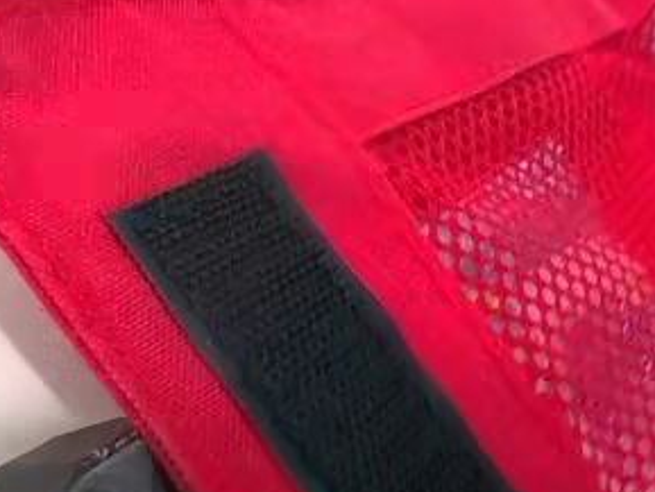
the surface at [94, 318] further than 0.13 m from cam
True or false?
False

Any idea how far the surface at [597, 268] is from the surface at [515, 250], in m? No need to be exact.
Around 0.02 m

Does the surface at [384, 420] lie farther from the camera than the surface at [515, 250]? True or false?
False

